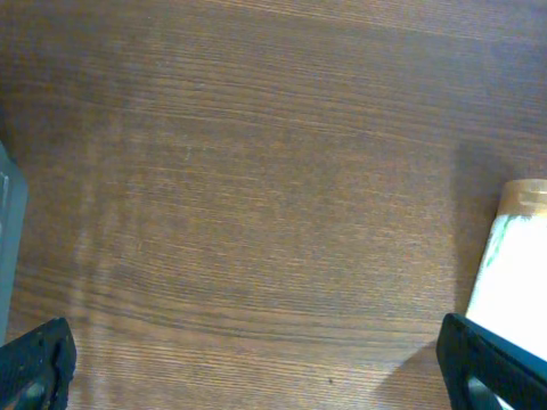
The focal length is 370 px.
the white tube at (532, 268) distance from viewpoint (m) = 0.261
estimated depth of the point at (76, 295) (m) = 0.266
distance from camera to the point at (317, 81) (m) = 0.316
